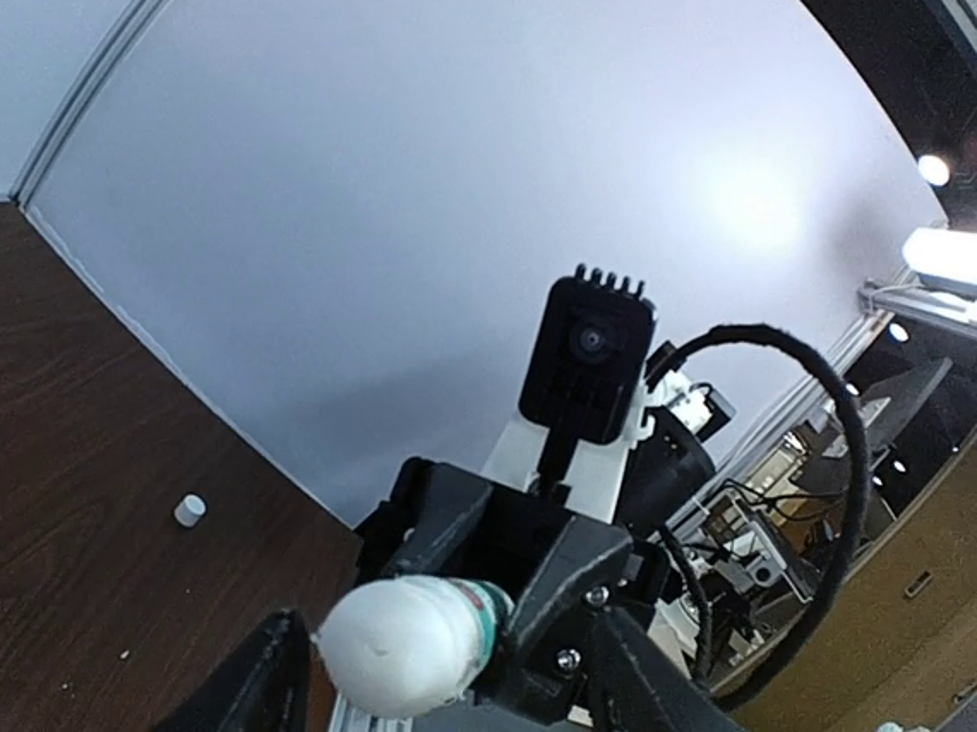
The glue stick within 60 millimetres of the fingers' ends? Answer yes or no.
Yes
